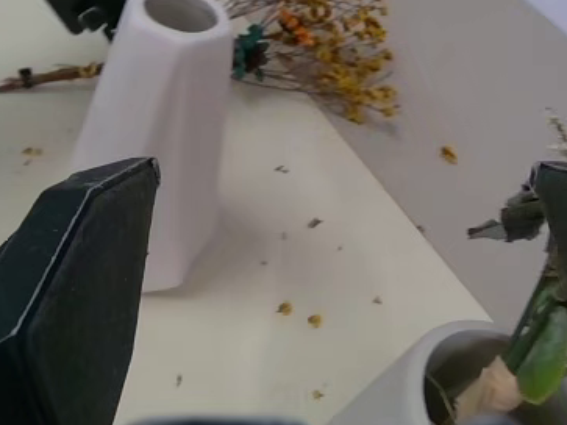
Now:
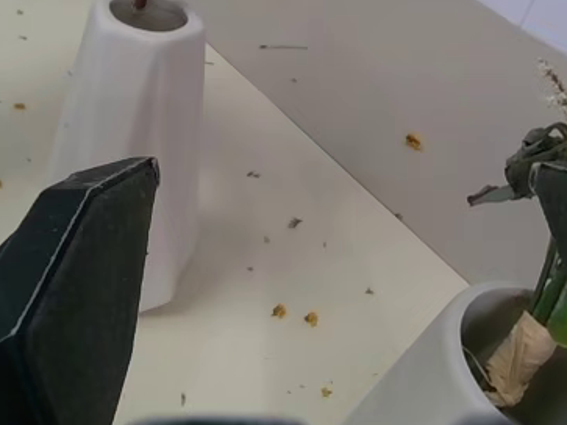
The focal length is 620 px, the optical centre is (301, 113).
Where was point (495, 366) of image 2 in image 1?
[462, 405]
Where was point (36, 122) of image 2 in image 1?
[82, 97]
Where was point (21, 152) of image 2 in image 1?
[63, 124]
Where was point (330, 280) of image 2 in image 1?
[340, 284]
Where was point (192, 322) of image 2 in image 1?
[199, 308]
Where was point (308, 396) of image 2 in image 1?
[300, 398]
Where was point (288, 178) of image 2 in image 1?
[315, 178]
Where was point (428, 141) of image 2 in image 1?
[463, 156]
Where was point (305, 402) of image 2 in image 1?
[295, 400]
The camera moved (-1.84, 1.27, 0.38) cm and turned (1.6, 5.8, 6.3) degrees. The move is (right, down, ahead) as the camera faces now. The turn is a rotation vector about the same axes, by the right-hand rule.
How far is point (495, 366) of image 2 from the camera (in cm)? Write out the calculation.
Match in image 1: (462, 405)
Lens distortion: small
Corrected for the turn = (462, 405) rotated by (-1.6, -5.8, -6.3) degrees = (430, 403)
Parallax in x = 430 − 495 = -65 px
Pixels from centre = 430 − 301 = 129 px
Depth = (focal length × move right − pixels from centre × move ahead) ÷ parallax = (620 × (-1.84) − 129 × 0.38) ÷ (-65) = (-1140.8 − 49.02) ÷ (-65) = -1189.82 ÷ (-65) = 18.3 cm
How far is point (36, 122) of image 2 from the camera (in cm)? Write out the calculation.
Match in image 1: (82, 97)
Lens distortion: small
Corrected for the turn = (82, 97) rotated by (-1.6, -5.8, -6.3) degrees = (9, 143)
Parallax in x = 9 − 36 = -27 px
Pixels from centre = 9 − 301 = -292 px
Depth = (focal length × move right − pixels from centre × move ahead) ÷ parallax = (620 × (-1.84) − (-292) × 0.38) ÷ (-27) = (-1140.8 − (-110.96)) ÷ (-27) = -1029.84 ÷ (-27) = 38.1 cm
